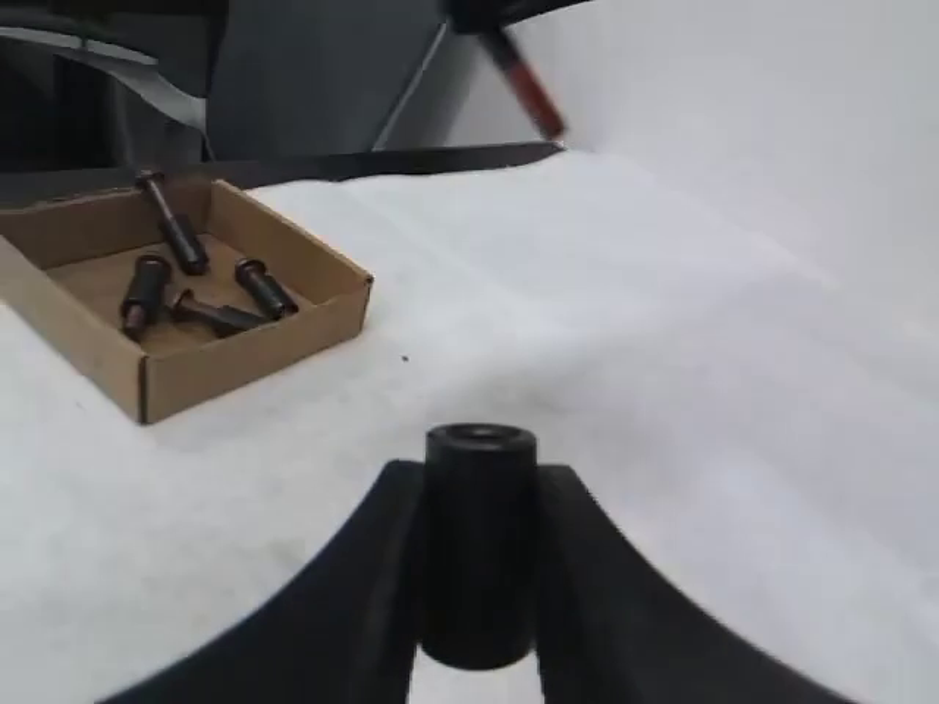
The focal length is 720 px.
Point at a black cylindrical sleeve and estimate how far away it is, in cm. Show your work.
Position in the image: (479, 543)
Endpoints: (480, 424), (480, 669)
Size in the image = 669 - 424 = 245 px
Actual size ≈ 3.5 cm
Depth = focal length · actual size / size in the image = 720 · 3.5 / 245 = 10.3 cm
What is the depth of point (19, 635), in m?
0.250
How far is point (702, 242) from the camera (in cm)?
75.5
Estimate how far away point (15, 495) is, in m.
0.297
